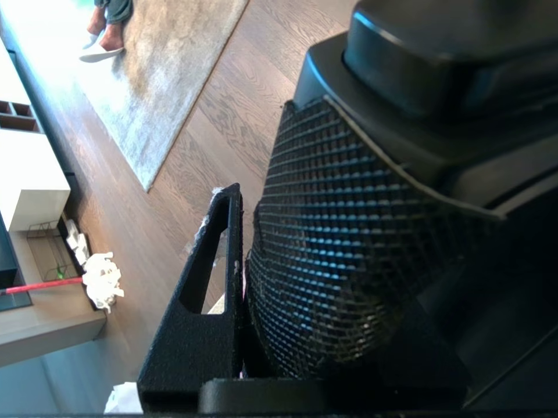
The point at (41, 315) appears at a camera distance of 2.12 m.
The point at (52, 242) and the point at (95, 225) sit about 0.41 m from each other.
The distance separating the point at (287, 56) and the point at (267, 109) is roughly 0.22 m.
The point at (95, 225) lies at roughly 2.46 m from the camera.
